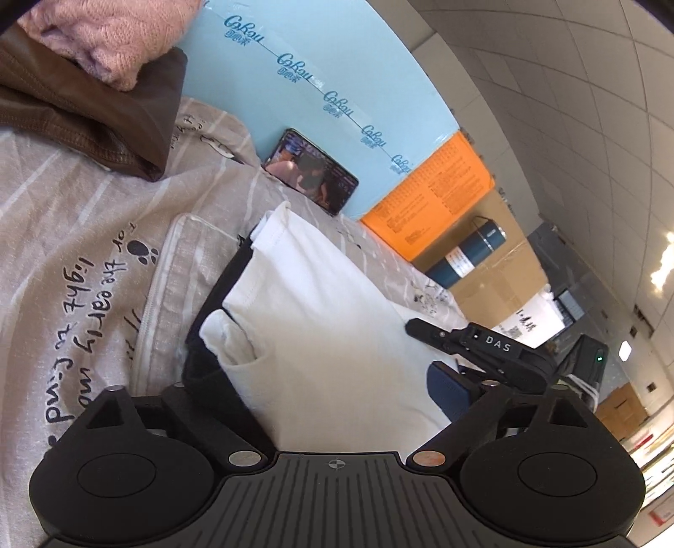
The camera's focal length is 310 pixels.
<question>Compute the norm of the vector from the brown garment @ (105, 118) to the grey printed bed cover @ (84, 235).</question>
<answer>~7.9 cm.</answer>
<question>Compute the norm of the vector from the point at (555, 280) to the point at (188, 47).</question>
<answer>~651.5 cm.</answer>
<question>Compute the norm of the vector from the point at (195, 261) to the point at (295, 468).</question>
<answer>~15.4 cm.</answer>
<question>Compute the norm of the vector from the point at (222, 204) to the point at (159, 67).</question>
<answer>~14.8 cm.</answer>
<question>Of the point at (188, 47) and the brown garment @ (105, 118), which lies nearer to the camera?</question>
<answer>The brown garment @ (105, 118).</answer>
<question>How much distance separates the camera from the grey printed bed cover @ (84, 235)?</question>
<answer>~12.1 cm.</answer>
